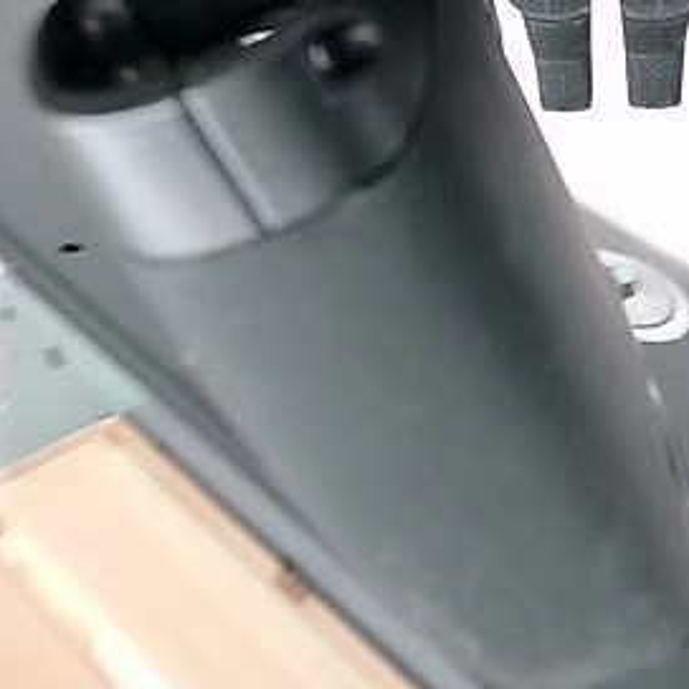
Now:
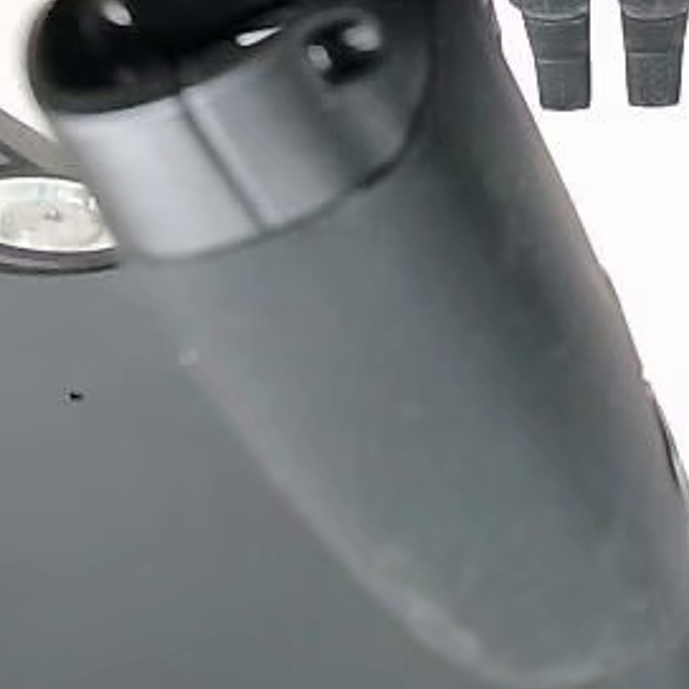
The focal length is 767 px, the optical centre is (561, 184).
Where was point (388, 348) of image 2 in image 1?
on the gripper
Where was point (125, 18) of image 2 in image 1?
on the gripper
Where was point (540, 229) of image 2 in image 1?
on the gripper
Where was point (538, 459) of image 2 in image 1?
on the gripper
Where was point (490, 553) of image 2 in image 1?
on the gripper
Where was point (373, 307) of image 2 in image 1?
on the gripper
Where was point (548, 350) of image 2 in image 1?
on the gripper
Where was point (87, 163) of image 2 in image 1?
on the gripper
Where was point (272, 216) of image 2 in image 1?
on the gripper
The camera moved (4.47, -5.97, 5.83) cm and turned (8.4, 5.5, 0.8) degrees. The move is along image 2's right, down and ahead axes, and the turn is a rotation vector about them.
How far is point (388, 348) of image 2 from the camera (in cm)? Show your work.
Same point in image 1: it moves with the camera, so can't triangulate
Depth ~ 6.2 cm
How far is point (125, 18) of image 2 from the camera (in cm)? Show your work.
Same point in image 1: it moves with the camera, so can't triangulate
Depth ~ 5.9 cm
